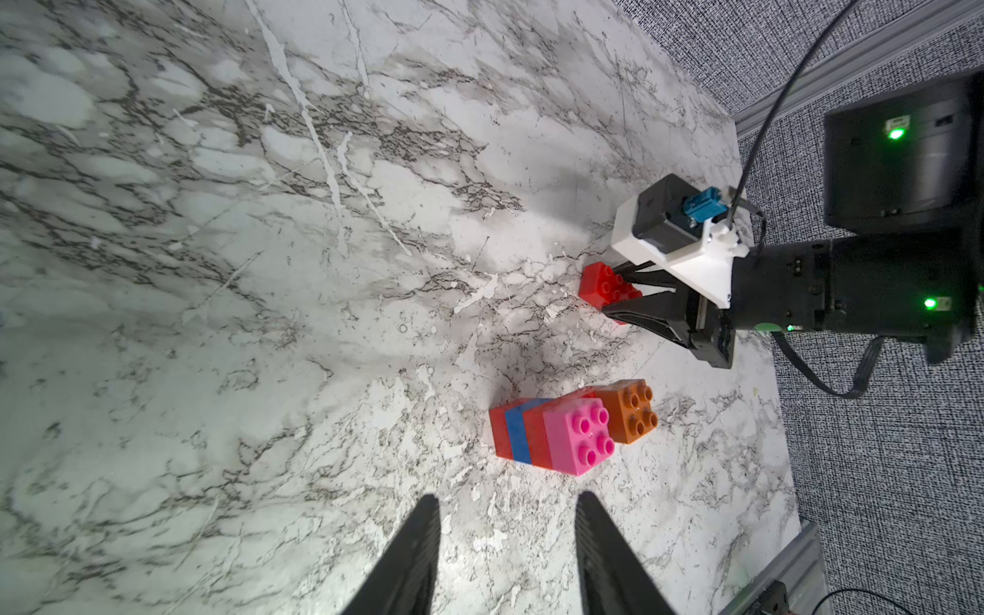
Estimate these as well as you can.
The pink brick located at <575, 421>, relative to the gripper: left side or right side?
Right.
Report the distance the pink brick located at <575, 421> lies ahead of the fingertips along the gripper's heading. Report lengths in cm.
About 7.4 centimeters.
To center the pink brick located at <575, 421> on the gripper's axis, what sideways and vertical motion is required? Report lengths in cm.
3.8 centimeters to the right, 4.0 centimeters down.
